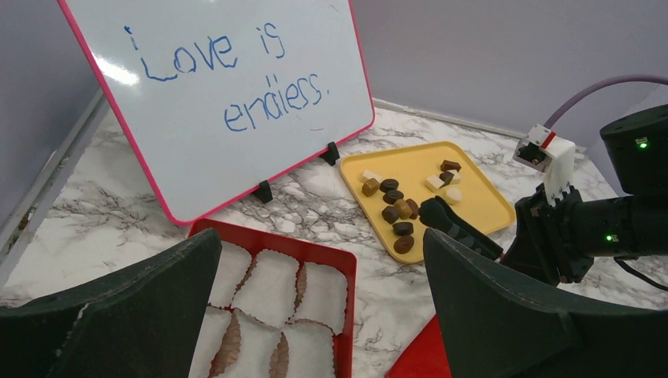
Along the camera's viewing axis, the surface at (396, 77) is 750 millimeters out.
The camera depth at the surface at (424, 324) is 459 millimeters.
From the viewpoint of this photo, the surface at (111, 175) is 461 millimeters away.
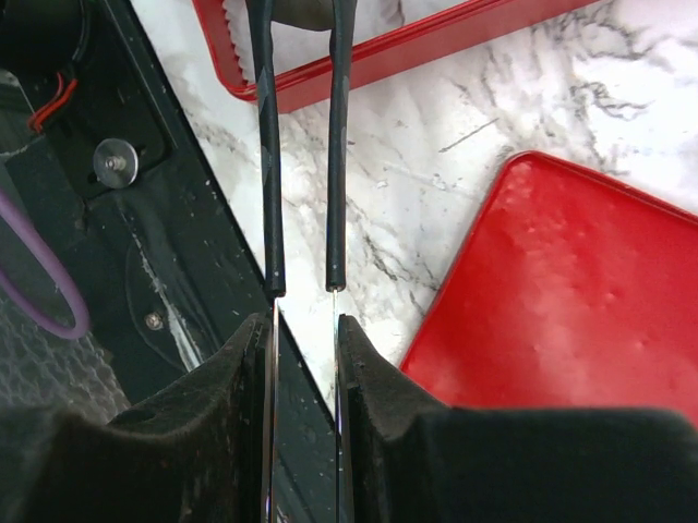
Along the camera's viewing axis, the surface at (648, 106) is 237 millimeters out.
The camera depth at the surface at (597, 232) is 249 millimeters.
From the viewpoint of this photo, the surface at (460, 117) is 250 millimeters away.
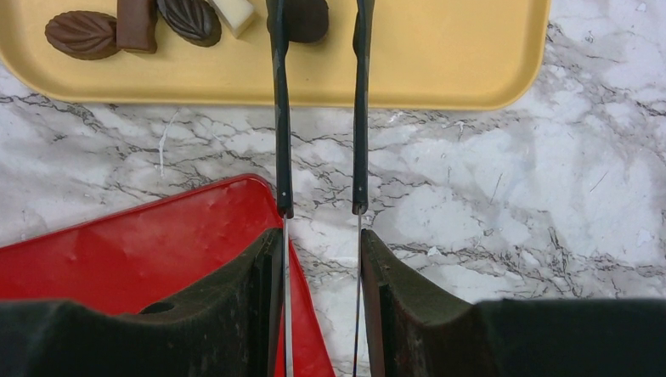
Along the camera's viewing axis, the surface at (36, 147) is 213 millimeters out.
The camera depth at the surface at (578, 131) is 260 millimeters.
From the viewpoint of this photo, the surface at (612, 256) is 291 millimeters away.
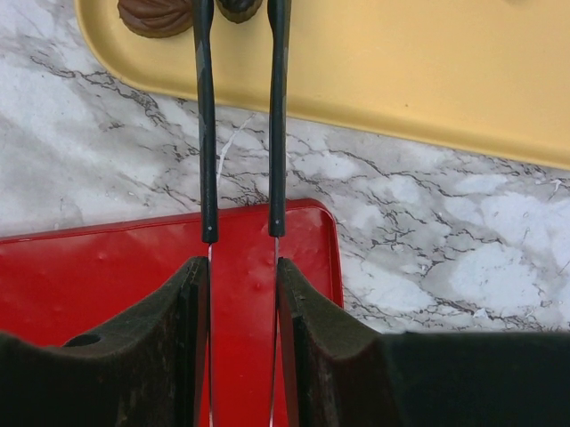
Along the camera's viewing axis, the surface at (356, 299) is 244 millimeters out.
The camera depth at the surface at (26, 238) is 194 millimeters.
From the viewpoint of this photo, the surface at (334, 152) is 209 millimeters away.
